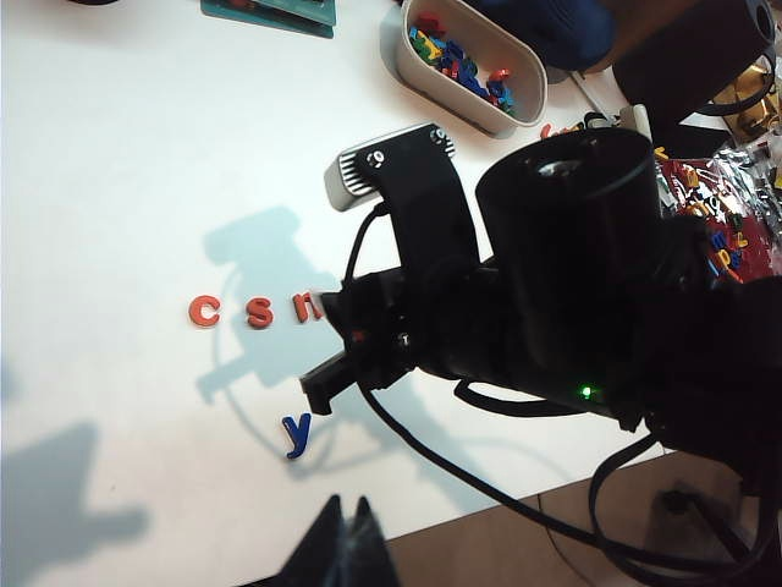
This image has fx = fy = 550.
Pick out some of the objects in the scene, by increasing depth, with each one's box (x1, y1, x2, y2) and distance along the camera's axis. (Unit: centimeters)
colorful plastic letter: [282, 412, 312, 460], 44.1 cm
red letter s: [246, 297, 274, 329], 45.2 cm
beige plastic bin: [396, 0, 547, 133], 64.7 cm

